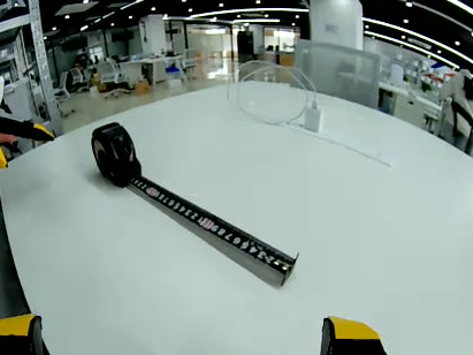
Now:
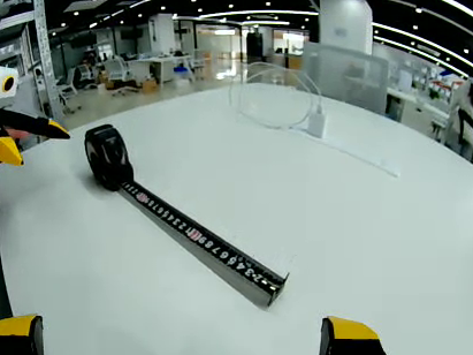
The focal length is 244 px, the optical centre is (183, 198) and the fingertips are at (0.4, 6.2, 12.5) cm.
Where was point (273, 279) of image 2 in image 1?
[285, 260]
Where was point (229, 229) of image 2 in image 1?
[238, 218]
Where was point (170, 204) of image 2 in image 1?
[181, 196]
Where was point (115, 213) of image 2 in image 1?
[124, 208]
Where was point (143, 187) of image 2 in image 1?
[152, 182]
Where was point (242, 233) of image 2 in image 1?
[252, 222]
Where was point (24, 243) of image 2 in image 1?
[32, 242]
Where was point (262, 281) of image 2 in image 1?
[275, 262]
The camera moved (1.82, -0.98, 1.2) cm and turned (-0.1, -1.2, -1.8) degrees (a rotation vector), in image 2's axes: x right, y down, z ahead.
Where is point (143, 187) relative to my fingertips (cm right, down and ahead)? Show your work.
In image 1: (152, 182)
Lens distortion: small
Without the rotation = (152, 182) rotated by (0.1, 1.2, 1.8) degrees = (158, 181)
Disparity in x = 158 - 143 = 15 px
Pixels from centre = 158 - 183 = -25 px
Depth = (focal length × move right - pixels from centre × move ahead) / disparity = (244 × 1.82 - (-25) × 1.2) / 15 = (444.08 - (-30)) / 15 = 474.08 / 15 = 31.6 cm
Right of the camera = (x - centre x) × depth / focal length = (143 - 183) × 31.6 / 244 = -5.2 cm
Down from the camera = (y - centre y) × depth / focal length = (187 - 198) × 31.6 / 244 = -1.4 cm
From the fingertips = (right, down, depth) - fingertips = (-5.2, -1.4, 31.6) - (0.4, 6.2, 12.5) = (-5.6, -7.6, 19.1) cm
If I closed now, would that point be between the fingertips? no
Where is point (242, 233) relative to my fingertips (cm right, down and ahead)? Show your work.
In image 1: (252, 222)
Lens distortion: small
Without the rotation = (252, 222) rotated by (0.1, 1.2, 1.8) degrees = (257, 224)
Disparity in x = 257 - 242 = 15 px
Pixels from centre = 257 - 183 = 74 px
Depth = (focal length × move right - pixels from centre × move ahead) / disparity = (244 × 1.82 - 74 × 1.2) / 15 = (444.08 - 88.8) / 15 = 355.28 / 15 = 23.7 cm
Right of the camera ≈ 5.9 cm
Down from the camera ≈ 3.4 cm
From the fingertips = (right, down, depth) - fingertips = (5.9, 3.4, 23.7) - (0.4, 6.2, 12.5) = (5.5, -2.8, 11.2) cm
If I closed now, would that point be between the fingertips? no
